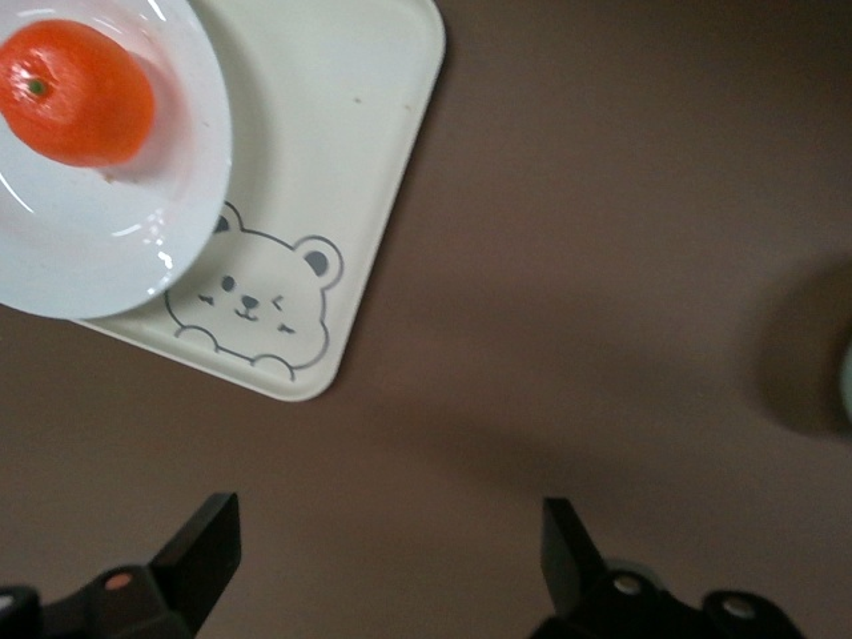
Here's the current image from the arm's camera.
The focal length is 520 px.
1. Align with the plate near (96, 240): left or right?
The plate near (96, 240)? left.
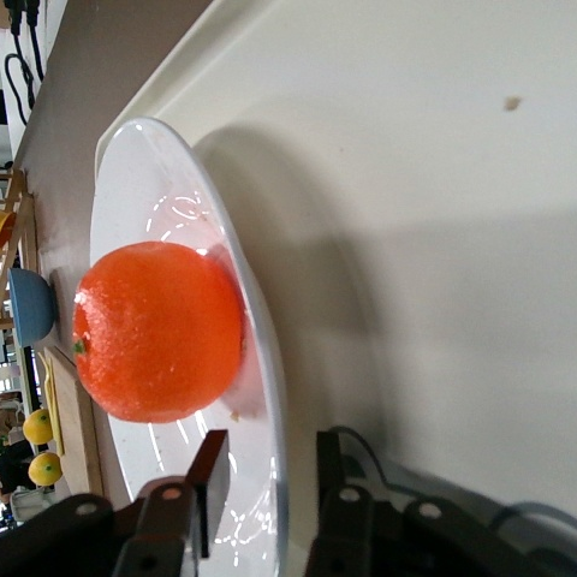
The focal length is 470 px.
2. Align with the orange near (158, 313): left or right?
The orange near (158, 313)? left.
